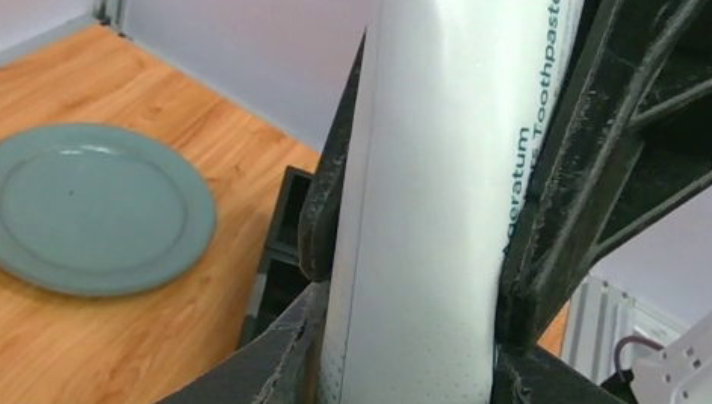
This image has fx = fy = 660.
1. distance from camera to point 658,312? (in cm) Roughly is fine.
It's about 85 centimetres away.
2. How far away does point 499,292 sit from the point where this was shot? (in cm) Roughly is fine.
9 centimetres, roughly.
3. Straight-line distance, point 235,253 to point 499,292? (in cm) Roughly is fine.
The distance is about 61 centimetres.
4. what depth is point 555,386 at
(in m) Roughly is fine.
I'd say 0.09 metres.
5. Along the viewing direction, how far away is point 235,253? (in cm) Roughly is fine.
Roughly 68 centimetres.
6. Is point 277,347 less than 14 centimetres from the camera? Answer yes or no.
yes
